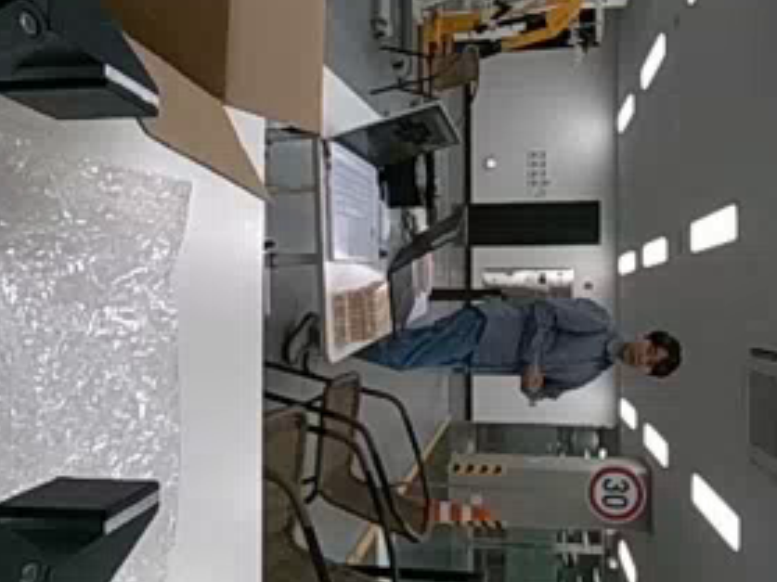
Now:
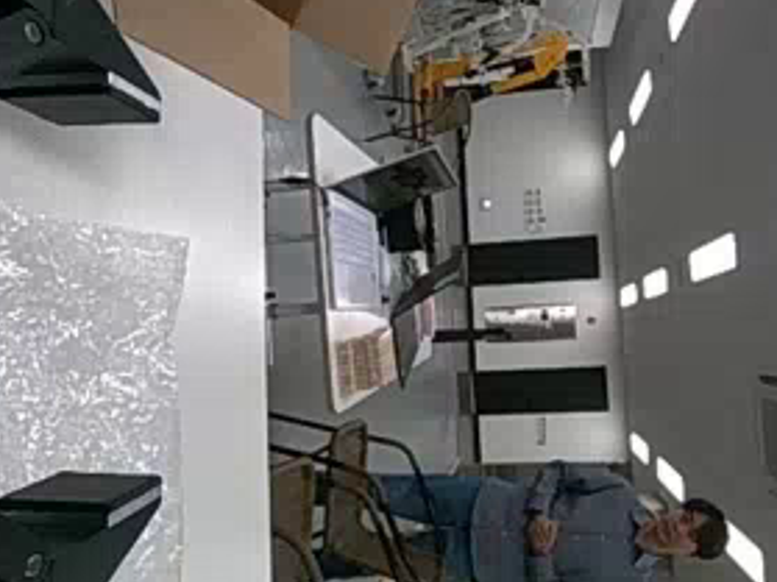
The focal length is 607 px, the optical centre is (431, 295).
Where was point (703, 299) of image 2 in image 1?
[701, 270]
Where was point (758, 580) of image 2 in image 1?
[734, 544]
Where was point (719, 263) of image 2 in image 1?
[719, 234]
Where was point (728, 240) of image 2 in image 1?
[730, 212]
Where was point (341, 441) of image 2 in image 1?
[334, 392]
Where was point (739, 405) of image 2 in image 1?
[728, 376]
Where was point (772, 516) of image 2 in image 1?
[752, 484]
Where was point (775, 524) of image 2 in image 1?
[754, 492]
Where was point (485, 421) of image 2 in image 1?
[478, 380]
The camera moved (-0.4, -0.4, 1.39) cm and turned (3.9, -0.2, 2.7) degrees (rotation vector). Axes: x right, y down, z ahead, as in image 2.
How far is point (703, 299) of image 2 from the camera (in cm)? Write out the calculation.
Match in image 1: (701, 270)
Lens distortion: small
Without the rotation = (701, 270) rotated by (-3.9, 0.2, -2.7) degrees = (703, 299)
Disparity in x = 703 - 703 = 0 px, too small to triangulate
Estimated depth: about 540.7 cm
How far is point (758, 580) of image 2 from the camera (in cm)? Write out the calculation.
Match in image 1: (734, 544)
Lens distortion: small
Without the rotation = (734, 544) rotated by (-3.9, 0.2, -2.7) degrees = (759, 579)
Disparity in x = 759 - 758 = 1 px, too small to triangulate
Estimated depth: about 436.7 cm
